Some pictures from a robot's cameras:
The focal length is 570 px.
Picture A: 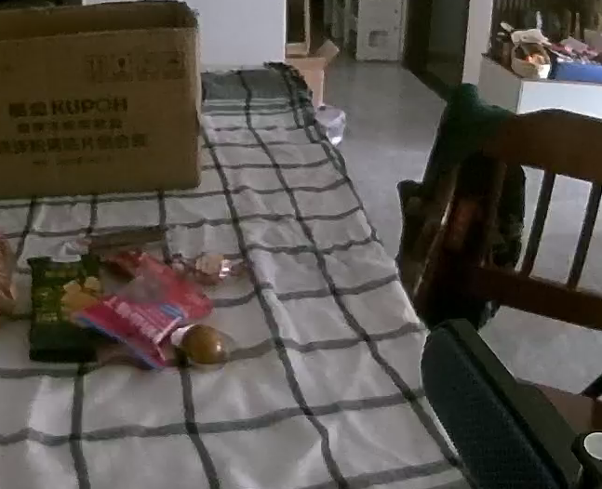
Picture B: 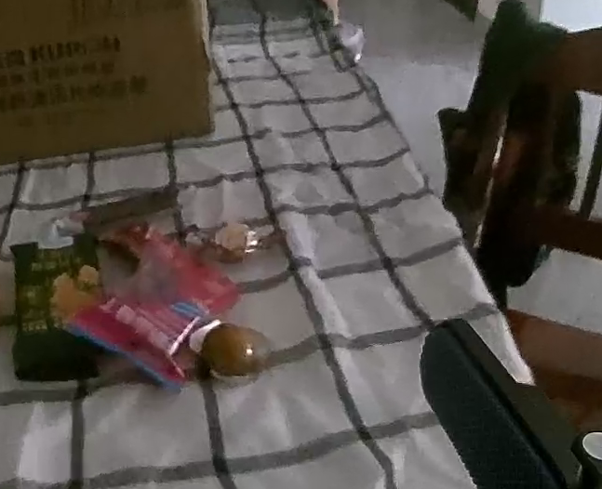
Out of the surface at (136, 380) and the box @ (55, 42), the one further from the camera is the box @ (55, 42).
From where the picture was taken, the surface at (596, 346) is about 0.6 m away.
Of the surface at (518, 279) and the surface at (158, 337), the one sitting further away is the surface at (518, 279).
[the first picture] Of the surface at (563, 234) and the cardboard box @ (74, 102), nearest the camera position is the cardboard box @ (74, 102).
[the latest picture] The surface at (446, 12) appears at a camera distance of 2.8 m.
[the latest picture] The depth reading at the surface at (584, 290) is 1.3 m.
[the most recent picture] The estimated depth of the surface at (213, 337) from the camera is 0.3 m.
